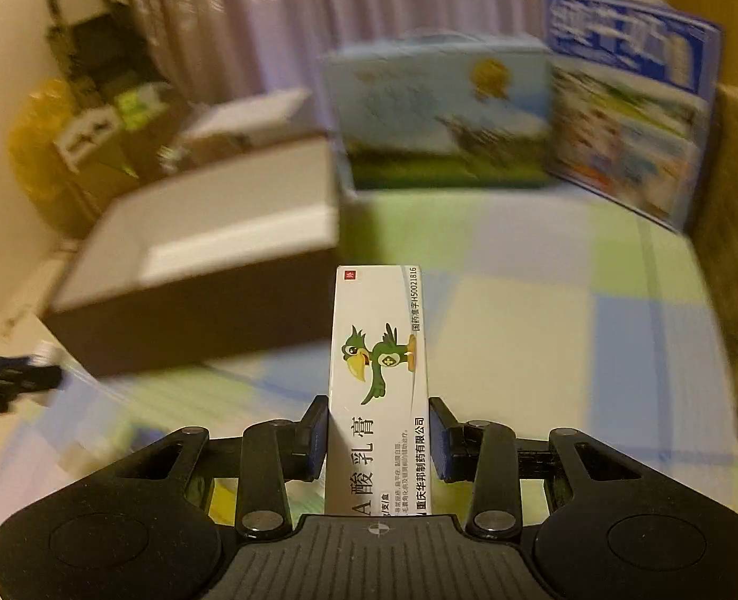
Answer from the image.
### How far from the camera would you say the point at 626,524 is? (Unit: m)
0.047 metres.

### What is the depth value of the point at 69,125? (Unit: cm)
108.3 centimetres.

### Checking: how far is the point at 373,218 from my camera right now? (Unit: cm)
52.2 centimetres.

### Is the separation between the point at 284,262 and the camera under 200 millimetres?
Nope.

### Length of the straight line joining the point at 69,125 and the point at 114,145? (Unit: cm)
23.4 centimetres.

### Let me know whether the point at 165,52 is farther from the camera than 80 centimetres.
Yep.

